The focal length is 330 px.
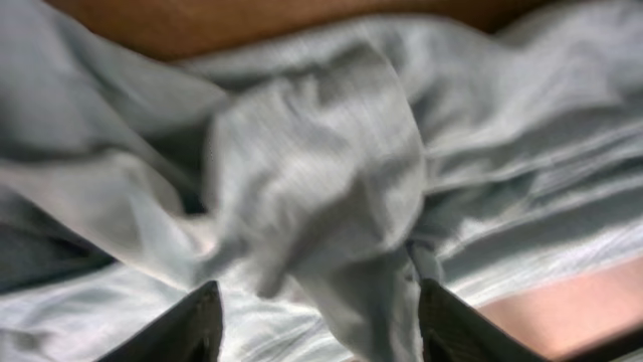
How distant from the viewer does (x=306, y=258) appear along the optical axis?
154mm

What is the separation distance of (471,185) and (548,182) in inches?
2.13

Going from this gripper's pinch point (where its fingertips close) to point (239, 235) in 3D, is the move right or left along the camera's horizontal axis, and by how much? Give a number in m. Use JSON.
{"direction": "left", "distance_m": 0.036}

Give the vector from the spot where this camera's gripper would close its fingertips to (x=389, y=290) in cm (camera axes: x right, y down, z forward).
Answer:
(3.0, 1.3, 4.6)

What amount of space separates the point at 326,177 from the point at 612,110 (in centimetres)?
16.1

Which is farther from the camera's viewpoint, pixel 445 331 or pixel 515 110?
pixel 515 110

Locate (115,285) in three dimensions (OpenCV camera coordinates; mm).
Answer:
(-85, 42, 131)

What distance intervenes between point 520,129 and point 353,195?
0.095 m

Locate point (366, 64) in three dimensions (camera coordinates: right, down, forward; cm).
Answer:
(1.7, -4.6, 13.0)

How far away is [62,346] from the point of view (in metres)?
0.146

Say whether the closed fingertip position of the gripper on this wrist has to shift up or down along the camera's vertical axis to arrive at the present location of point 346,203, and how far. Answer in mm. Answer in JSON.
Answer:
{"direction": "up", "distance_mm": 23}

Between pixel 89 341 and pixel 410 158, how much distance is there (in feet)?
0.570

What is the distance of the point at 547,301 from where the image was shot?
0.903 ft

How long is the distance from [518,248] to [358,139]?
14.5cm

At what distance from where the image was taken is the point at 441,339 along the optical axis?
7.8 centimetres

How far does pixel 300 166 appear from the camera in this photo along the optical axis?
5.49 inches

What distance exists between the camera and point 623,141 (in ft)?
0.620

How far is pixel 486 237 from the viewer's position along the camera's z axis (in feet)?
0.691

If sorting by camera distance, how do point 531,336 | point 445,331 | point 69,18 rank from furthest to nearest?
point 531,336 → point 69,18 → point 445,331

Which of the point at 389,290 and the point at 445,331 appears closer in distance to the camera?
the point at 445,331

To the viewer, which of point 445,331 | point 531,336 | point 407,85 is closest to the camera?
point 445,331

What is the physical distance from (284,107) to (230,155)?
0.028 m

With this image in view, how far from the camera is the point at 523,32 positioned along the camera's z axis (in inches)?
5.43

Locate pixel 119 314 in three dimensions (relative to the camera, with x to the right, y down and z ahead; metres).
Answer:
(-0.091, 0.060, 0.145)

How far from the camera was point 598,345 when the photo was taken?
0.359m

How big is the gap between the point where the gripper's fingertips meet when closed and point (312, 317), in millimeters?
127

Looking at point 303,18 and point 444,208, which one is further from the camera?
point 444,208
